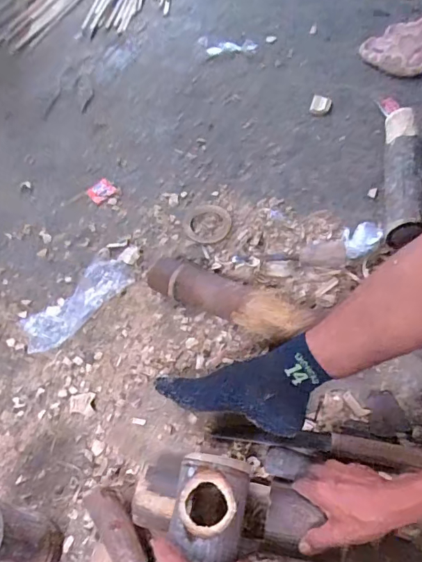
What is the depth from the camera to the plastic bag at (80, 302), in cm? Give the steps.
Edges: (27, 352), (130, 267)
Real size across the view ≈ 24.3 cm
Size in the image = √((130 - 27)² + (352 - 267)²) = 134 px
Focal length ≈ 440 px
Depth = focal length · real size / size in the image = 440 · 24.3 / 134 = 79.8 cm
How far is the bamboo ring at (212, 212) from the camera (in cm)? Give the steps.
Edges: (182, 224), (232, 224)
Real size across the view ≈ 9.8 cm
Size in the image = 232 - 182 = 50 px
Depth = focal length · real size / size in the image = 440 · 9.8 / 50 = 86.2 cm
